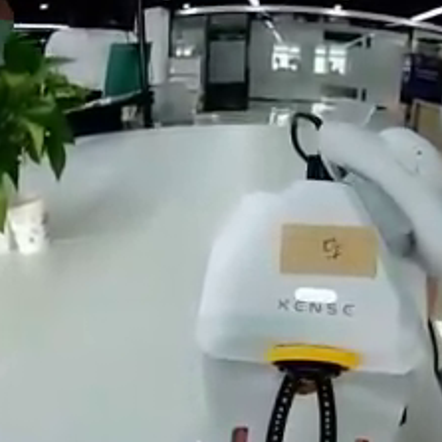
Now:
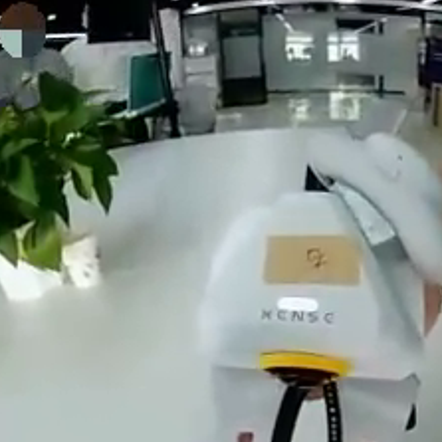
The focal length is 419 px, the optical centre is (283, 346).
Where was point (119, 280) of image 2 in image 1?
[64, 248]
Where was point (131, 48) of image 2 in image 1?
[112, 36]
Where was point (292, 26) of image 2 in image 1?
[280, 35]
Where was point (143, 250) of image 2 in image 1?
[93, 223]
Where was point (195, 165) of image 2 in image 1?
[161, 153]
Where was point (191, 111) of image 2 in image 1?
[170, 111]
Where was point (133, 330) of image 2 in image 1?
[67, 293]
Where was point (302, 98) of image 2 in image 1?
[284, 107]
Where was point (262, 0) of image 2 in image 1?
[253, 6]
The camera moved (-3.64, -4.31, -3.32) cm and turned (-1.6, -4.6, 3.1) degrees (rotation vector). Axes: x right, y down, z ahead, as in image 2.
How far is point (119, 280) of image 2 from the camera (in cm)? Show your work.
Same point in image 1: (64, 248)
Lens distortion: too large to triangulate
Depth by eye ≈ 60.2 cm
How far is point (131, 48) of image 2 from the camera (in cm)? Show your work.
Same point in image 1: (112, 36)
Lens distortion: too large to triangulate
Depth by eye ≈ 127.4 cm
